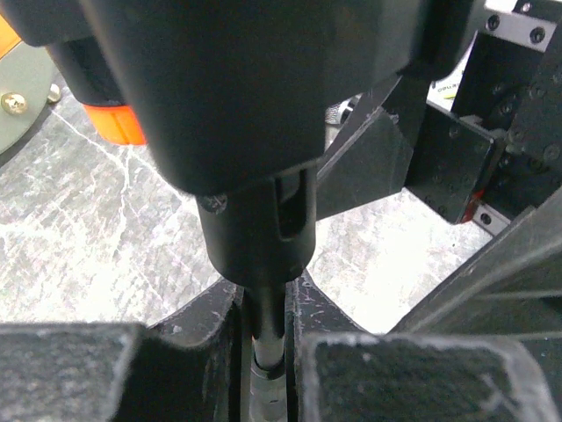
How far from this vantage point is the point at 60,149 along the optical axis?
44.3 centimetres

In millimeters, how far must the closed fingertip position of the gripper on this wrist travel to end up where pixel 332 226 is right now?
239

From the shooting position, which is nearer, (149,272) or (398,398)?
(398,398)

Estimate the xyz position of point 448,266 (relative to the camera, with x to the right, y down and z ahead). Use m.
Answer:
(0.159, 0.053, 0.355)

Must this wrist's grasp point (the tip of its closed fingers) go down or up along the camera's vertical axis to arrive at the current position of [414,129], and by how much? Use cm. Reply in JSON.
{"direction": "up", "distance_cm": 5.8}

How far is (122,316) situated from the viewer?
0.324m

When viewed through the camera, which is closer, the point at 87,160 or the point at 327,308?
the point at 327,308

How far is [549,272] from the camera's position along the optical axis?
0.418ft

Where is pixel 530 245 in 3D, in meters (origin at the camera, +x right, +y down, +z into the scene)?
(0.075, 0.010, 0.111)

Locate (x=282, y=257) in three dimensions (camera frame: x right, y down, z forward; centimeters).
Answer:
(0.0, 1.0, 8.5)

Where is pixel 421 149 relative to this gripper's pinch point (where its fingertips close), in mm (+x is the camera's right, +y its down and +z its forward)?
(75, -50, 45)

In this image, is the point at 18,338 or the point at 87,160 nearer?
the point at 18,338

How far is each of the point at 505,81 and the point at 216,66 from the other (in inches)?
6.43

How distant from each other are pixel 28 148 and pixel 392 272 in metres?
0.429

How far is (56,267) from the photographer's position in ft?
1.154

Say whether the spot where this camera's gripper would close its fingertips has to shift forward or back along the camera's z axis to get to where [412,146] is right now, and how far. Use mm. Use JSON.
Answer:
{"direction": "forward", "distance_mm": 41}

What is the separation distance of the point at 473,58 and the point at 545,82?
42 mm

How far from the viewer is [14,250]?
0.362 m

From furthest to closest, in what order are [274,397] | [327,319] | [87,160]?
[87,160]
[274,397]
[327,319]

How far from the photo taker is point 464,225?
0.385 m

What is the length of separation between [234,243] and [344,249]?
29.7cm

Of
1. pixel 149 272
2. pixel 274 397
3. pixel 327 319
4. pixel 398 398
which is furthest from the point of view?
pixel 149 272

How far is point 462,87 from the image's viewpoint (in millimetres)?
179

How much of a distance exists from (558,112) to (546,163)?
0.063 feet

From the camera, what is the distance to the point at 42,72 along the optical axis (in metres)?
0.443

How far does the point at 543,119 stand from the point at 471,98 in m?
0.042

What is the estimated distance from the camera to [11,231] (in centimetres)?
37.5
